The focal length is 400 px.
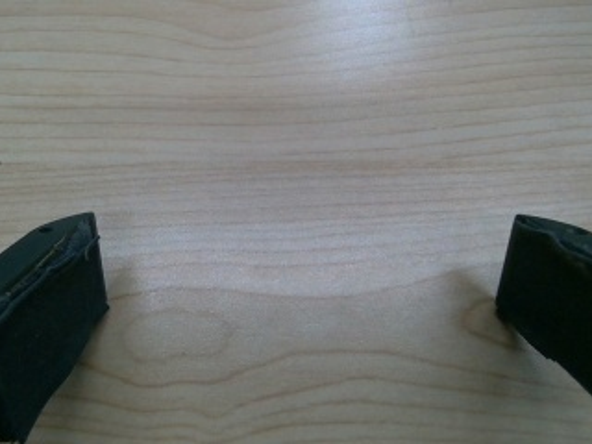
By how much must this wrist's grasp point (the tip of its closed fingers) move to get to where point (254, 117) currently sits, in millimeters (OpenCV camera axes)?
(-12, -37, 5)

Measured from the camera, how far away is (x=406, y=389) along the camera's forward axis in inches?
3.52

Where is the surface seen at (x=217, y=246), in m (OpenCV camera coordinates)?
(-0.020, 0.006, 0.100)

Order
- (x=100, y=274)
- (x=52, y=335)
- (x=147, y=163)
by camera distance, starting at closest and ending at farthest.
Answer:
1. (x=52, y=335)
2. (x=100, y=274)
3. (x=147, y=163)

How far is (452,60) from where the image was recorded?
13.3 cm

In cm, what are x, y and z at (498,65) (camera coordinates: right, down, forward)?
(6.4, -5.0, 13.4)

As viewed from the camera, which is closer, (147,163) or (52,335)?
(52,335)

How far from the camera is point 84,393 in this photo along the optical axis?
8.3 centimetres

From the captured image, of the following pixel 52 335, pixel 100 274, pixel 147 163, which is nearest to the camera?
pixel 52 335

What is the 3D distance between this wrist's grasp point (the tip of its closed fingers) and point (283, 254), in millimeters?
13

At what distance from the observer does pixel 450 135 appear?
4.73 inches

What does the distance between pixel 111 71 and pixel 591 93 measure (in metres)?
0.149

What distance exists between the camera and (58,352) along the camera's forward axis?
6.6 centimetres

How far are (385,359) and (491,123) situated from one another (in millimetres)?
77

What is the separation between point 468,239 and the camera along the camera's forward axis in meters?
0.106

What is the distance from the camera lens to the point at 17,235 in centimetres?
9.6

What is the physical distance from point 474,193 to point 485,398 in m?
0.051

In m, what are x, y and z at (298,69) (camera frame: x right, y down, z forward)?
(0.001, -0.048, 0.127)

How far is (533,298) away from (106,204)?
99 mm

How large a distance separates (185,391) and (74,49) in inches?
4.46

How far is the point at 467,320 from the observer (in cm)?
9.7

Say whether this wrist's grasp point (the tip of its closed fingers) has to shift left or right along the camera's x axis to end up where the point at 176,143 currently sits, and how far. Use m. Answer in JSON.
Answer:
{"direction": "left", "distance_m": 0.034}

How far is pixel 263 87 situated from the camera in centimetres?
12.3

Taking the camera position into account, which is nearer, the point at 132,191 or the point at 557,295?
the point at 557,295

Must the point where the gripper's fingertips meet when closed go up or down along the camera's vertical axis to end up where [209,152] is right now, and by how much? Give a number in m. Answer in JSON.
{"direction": "up", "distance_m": 0.026}

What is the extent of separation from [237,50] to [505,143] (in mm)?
86

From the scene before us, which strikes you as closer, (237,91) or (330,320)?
(330,320)
